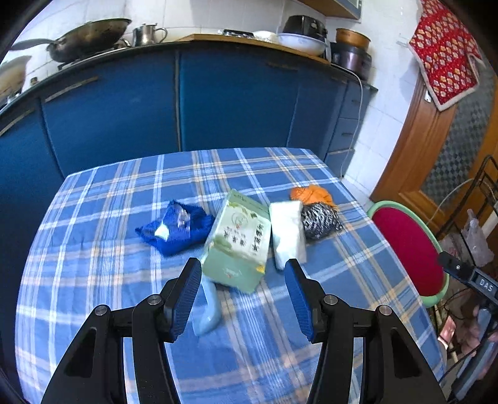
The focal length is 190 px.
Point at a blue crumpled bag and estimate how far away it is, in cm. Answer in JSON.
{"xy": [177, 227], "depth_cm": 18.9}
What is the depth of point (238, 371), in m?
0.121
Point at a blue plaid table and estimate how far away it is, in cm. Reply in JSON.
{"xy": [93, 280], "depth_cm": 15.8}
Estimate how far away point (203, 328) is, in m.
0.141
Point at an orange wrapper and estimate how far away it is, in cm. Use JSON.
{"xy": [311, 194], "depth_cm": 25.5}
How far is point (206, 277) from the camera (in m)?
0.166
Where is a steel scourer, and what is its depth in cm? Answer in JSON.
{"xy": [321, 219], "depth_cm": 20.6}
